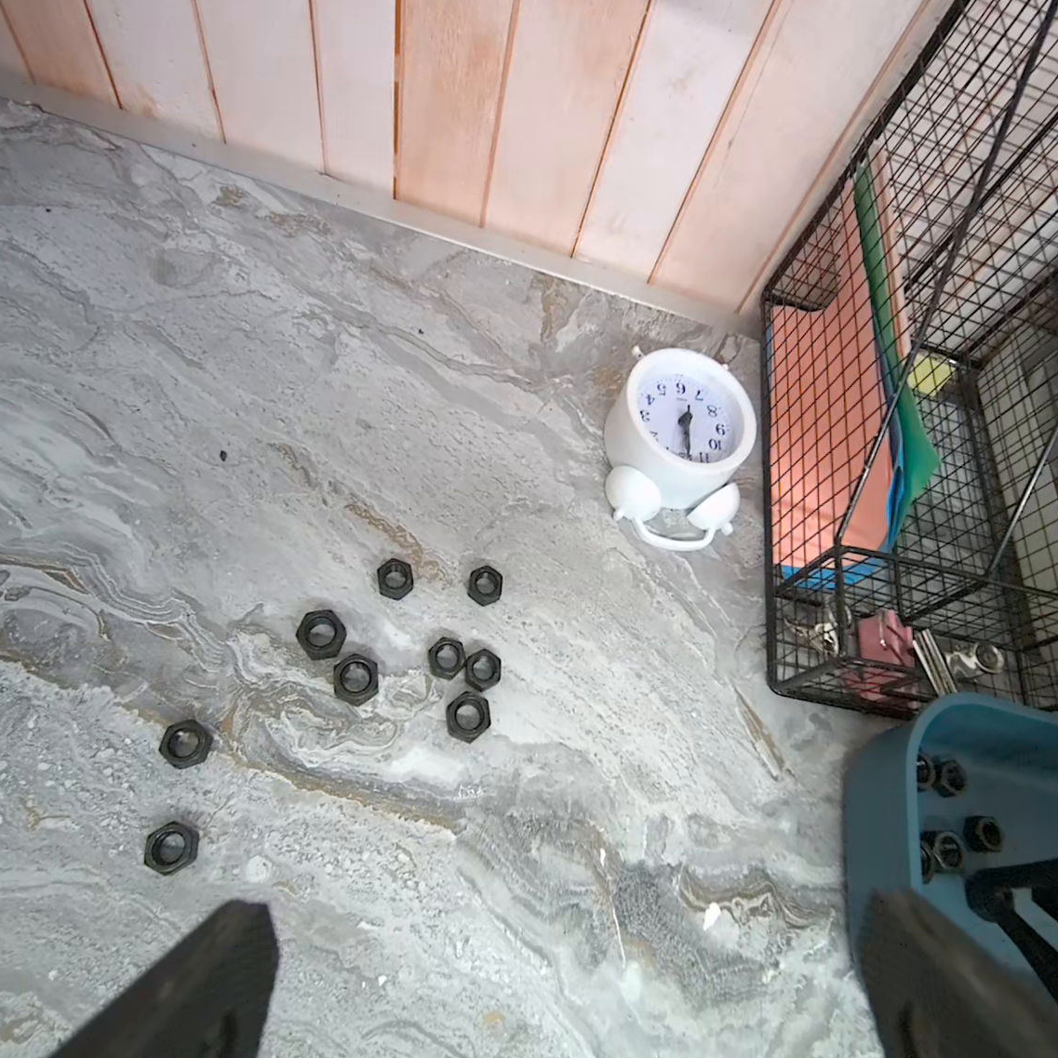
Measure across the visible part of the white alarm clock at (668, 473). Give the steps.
True size ≈ 11.7 cm
Edge pixels: (650, 543), (701, 355)
Size in pixels = √((701 - 650)² + (543 - 355)²) = 195 px
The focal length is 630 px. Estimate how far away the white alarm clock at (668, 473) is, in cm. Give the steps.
Depth = focal length · true size / size in pixels = 630 · 11.7 / 195 = 37.8 cm
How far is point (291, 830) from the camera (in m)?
0.28
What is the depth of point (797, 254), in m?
0.45
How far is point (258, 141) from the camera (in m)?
0.44
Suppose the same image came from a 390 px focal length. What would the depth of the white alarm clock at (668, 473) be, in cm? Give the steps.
Depth = focal length · true size / size in pixels = 390 · 11.7 / 195 = 23.4 cm
